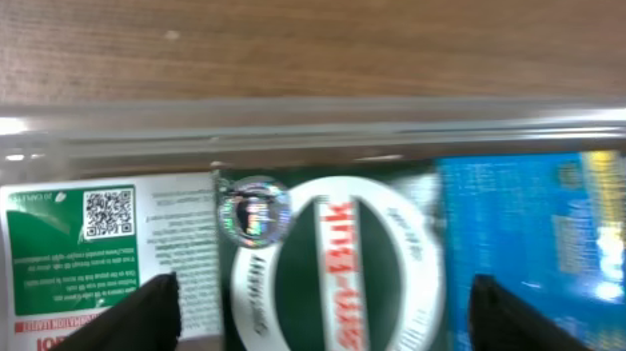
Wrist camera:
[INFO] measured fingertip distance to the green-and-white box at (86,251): 2.8 inches
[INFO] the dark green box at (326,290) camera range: 4.4 inches
